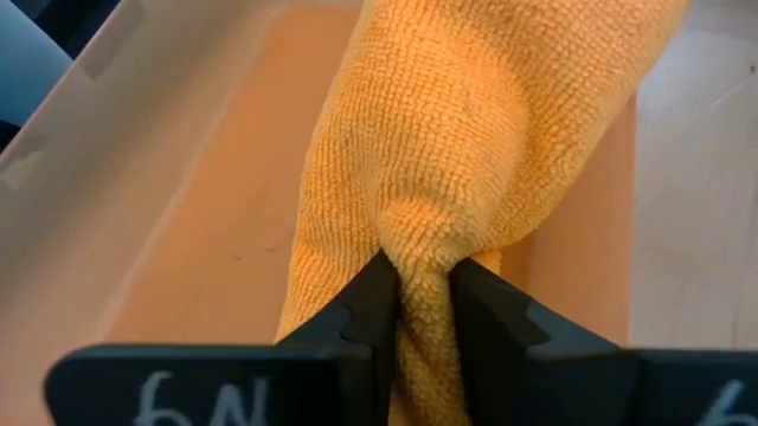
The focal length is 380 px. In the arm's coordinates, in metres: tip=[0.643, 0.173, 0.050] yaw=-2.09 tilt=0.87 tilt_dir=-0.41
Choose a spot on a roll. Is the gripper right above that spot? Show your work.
Roll: at (417, 278)
Where the gripper would land: (416, 279)
Error right in the picture: about 0.001 m
Error up in the picture: about -0.006 m
Picture right, in the arm's axes = (cos(yaw), sin(yaw)) = (cos(-2.09), sin(-2.09)) = (-0.496, -0.868)
Picture up, in the arm's axes = (-sin(yaw), cos(yaw)) = (0.868, -0.496)
Move = error right * picture right + error up * picture up = 0.001 * (-0.496, -0.868) + (-0.006) * (0.868, -0.496) = (-0.006, 0.002) m
New position = tip + move = (0.643, 0.173) + (-0.006, 0.002) = (0.637, 0.175) m
Length of the move = sqrt((-0.006)^2 + 0.002^2) = 0.006 m
Lined up (within 0.02 m)? 0.006 < 0.02, so yes
